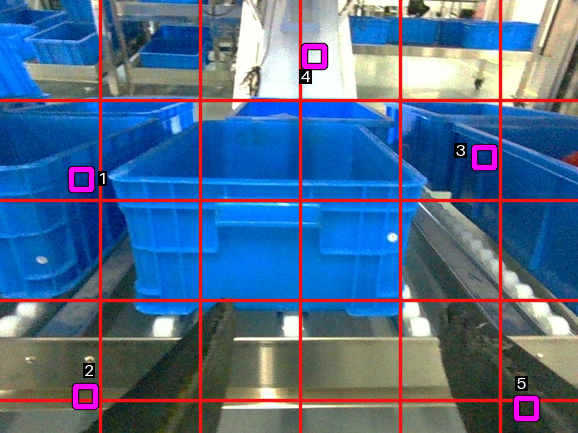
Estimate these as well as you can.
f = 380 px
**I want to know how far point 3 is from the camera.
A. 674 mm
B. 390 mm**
A. 674 mm

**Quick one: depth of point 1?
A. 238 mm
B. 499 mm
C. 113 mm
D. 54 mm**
B. 499 mm

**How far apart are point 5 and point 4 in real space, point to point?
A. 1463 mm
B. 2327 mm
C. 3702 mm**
A. 1463 mm

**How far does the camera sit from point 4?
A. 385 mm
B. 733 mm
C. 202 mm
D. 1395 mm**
D. 1395 mm

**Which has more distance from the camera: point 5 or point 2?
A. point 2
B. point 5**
A. point 2

